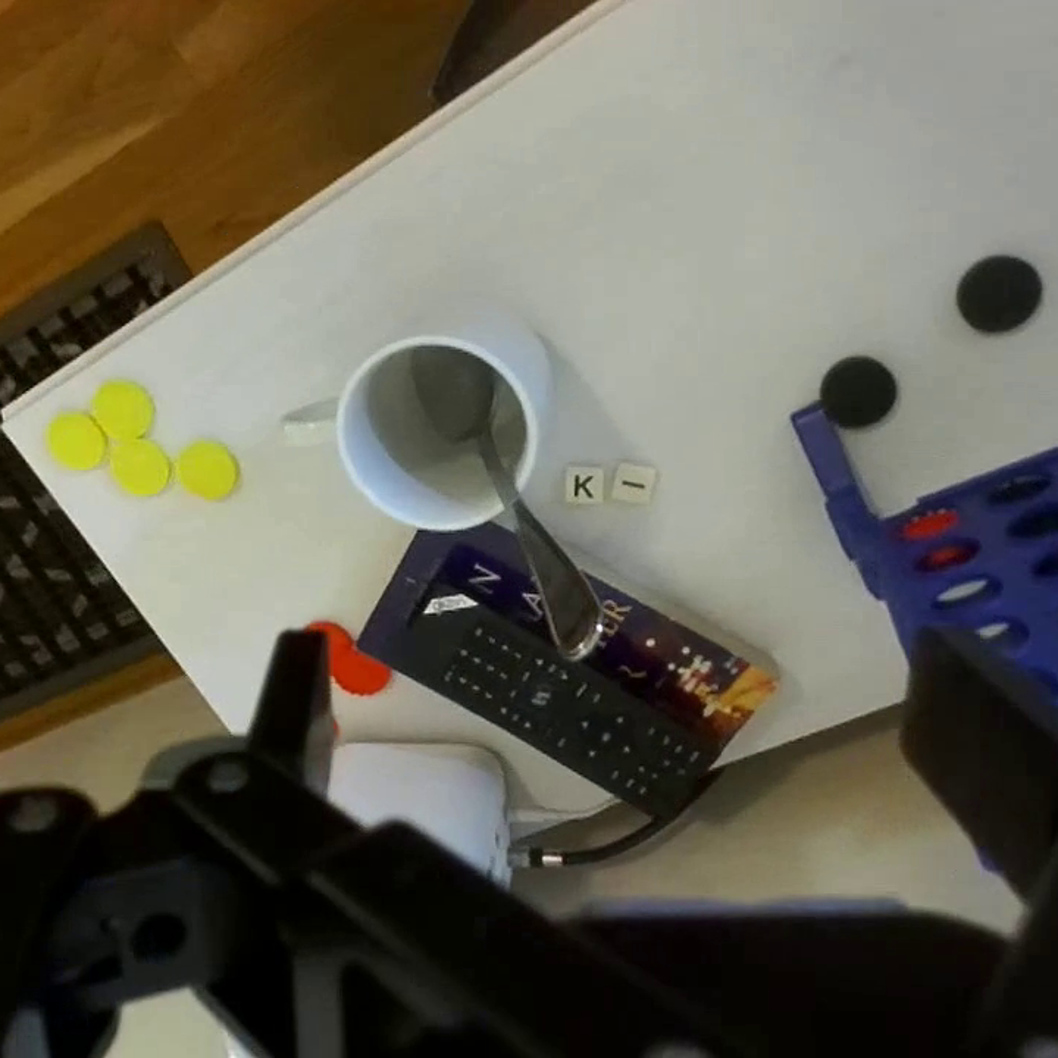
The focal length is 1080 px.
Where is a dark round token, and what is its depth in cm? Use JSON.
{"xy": [999, 288], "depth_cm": 44.8}
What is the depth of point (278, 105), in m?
1.065
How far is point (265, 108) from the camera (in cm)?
106.9
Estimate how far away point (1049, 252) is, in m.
0.442
